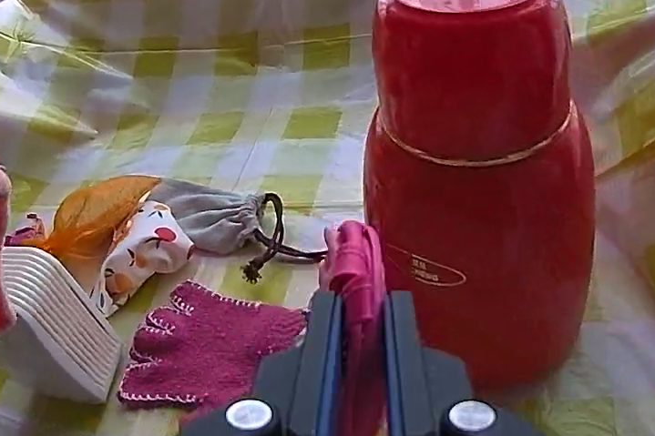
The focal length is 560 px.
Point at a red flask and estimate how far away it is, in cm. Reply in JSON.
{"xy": [481, 165], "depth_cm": 23.3}
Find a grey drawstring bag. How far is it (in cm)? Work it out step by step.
Location: (222, 222)
Endpoints: (218, 254), (256, 194)
Apparent size = √((256 − 218)² + (254 − 194)²) = 71 px
Physical size ≈ 5.9 cm
Depth = focal length × physical size / apparent size = 560 × 5.9 / 71 = 46.5 cm
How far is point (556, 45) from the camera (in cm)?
21.8
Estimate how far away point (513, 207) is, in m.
0.239
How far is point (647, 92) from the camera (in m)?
0.361
